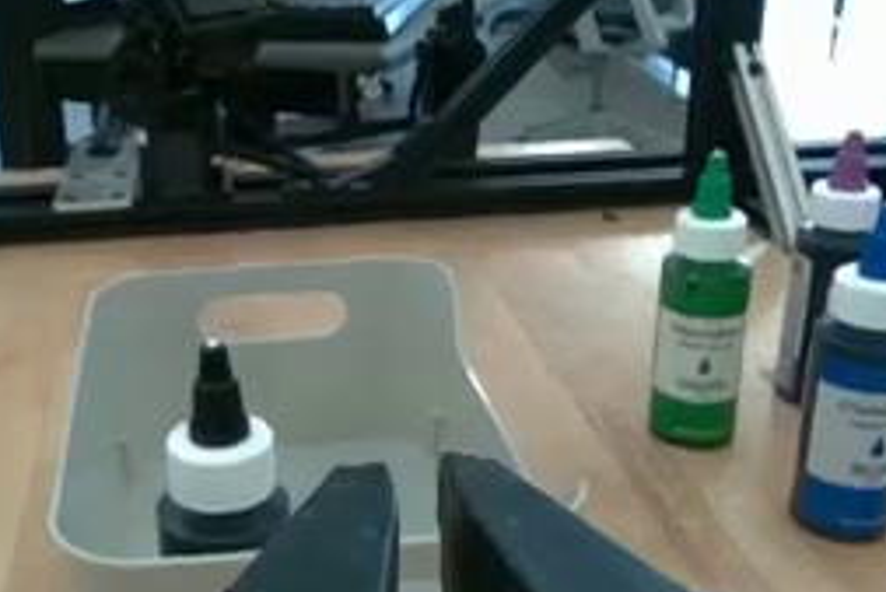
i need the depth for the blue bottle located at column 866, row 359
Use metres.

Close to 0.383 metres.

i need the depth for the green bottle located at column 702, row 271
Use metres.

Close to 0.446 metres.

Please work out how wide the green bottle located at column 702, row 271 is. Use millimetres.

Maybe 34 millimetres.

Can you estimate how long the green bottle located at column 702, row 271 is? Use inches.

4.7 inches end to end.

